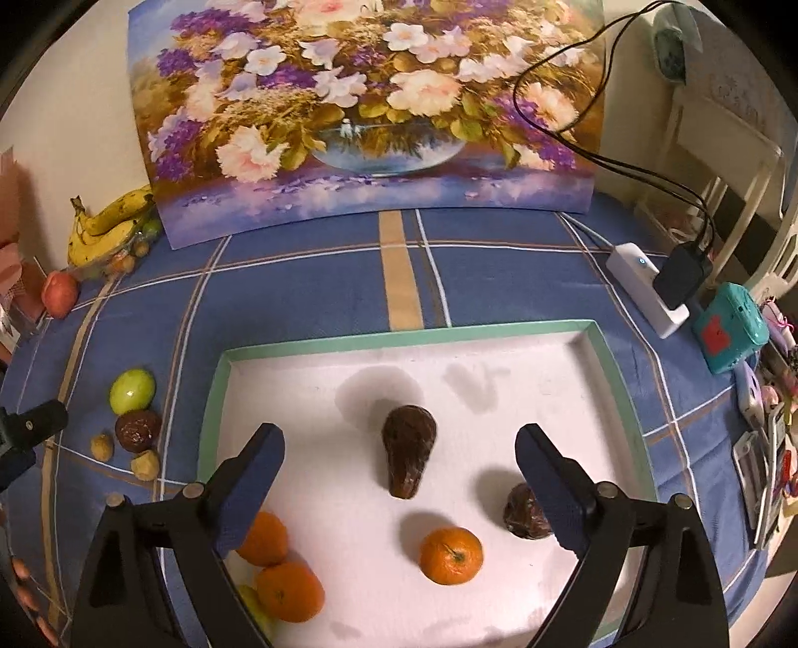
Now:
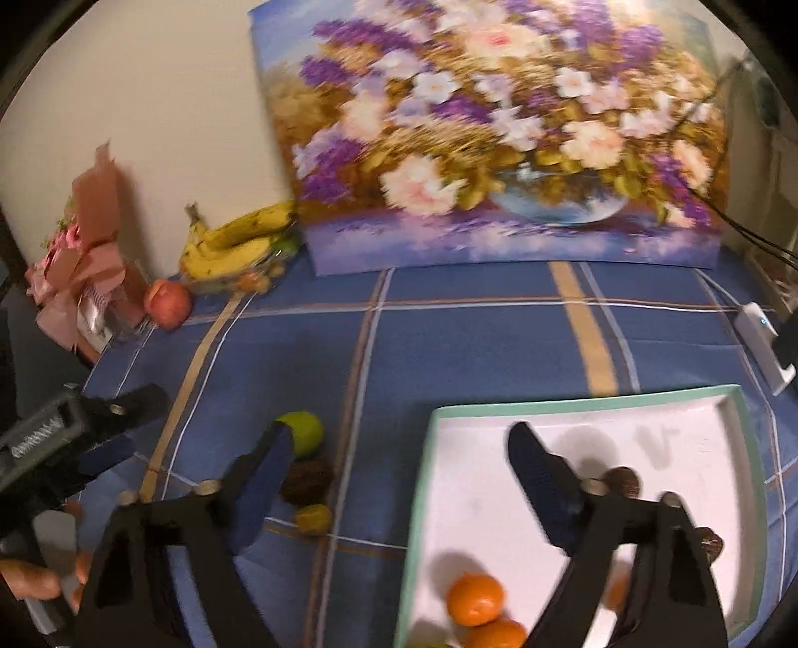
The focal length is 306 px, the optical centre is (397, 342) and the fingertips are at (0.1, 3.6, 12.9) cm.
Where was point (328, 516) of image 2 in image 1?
[152, 461]
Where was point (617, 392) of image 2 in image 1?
[422, 328]
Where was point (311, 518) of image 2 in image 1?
[139, 463]
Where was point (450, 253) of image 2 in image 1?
[280, 214]
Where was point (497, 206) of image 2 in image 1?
[322, 163]
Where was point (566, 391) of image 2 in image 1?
[363, 330]
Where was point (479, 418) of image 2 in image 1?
[271, 360]
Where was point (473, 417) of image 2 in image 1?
[261, 359]
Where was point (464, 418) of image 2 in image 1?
[254, 361]
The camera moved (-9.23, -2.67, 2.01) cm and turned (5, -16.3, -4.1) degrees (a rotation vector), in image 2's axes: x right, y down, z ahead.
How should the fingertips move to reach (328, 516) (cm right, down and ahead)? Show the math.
Match in image 1: (152, 461)
Lens distortion: too large to triangulate
Depth ≈ 18.8 cm
Right of the camera ≈ -4.9 cm
Down from the camera ≈ 12.4 cm
From the fingertips = (right, down, depth) - fingertips = (-4.9, 12.4, 18.8) - (0.1, 3.6, 12.9) = (-5.0, 8.8, 5.9) cm
Between the fingers? no
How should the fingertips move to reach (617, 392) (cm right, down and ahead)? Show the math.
Match in image 1: (422, 328)
Lens distortion: too large to triangulate
Depth ≈ 19.9 cm
Right of the camera ≈ 17.8 cm
Down from the camera ≈ 4.0 cm
From the fingertips = (right, down, depth) - fingertips = (17.8, 4.0, 19.9) - (0.1, 3.6, 12.9) = (17.7, 0.4, 7.0) cm
Between the fingers? no
